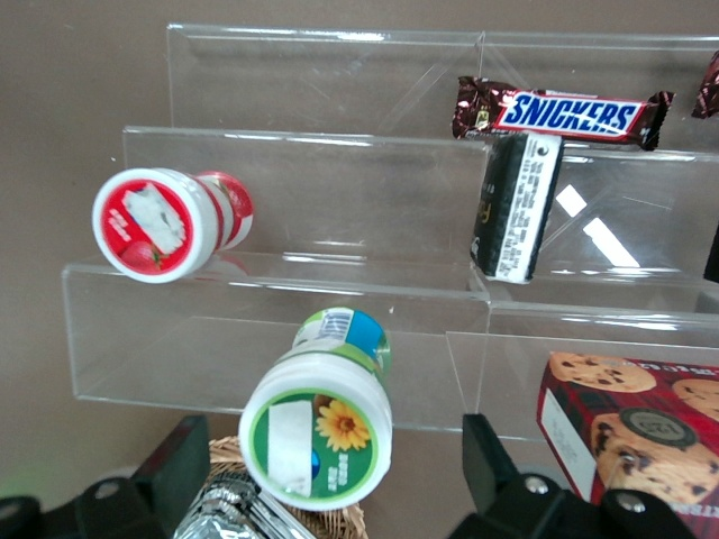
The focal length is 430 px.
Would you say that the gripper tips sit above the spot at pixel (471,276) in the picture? Nope.
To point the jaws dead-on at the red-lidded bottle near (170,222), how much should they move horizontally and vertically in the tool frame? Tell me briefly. The gripper should go 8.1 cm left and 6.9 cm up.
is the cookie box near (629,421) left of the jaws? nope
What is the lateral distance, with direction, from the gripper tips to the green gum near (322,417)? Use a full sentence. Laterally, the green gum near (322,417) lies away from the gripper tips by 0.4 cm left.
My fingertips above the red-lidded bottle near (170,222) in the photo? Nope.
